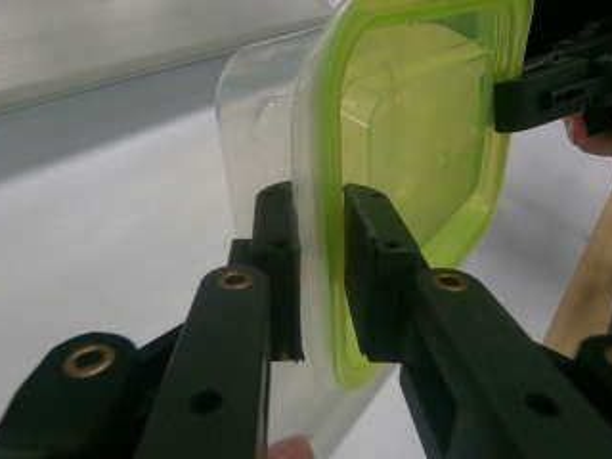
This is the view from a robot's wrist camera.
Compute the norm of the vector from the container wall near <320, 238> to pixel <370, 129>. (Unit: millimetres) 81 mm
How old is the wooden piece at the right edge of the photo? The photo doesn't show how old it is.
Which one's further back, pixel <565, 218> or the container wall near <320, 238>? pixel <565, 218>
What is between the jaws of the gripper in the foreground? The edge of a clear plastic container with a green lid
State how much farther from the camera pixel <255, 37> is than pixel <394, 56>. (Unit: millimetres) 156 mm
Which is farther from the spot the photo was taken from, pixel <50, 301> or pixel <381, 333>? pixel <50, 301>
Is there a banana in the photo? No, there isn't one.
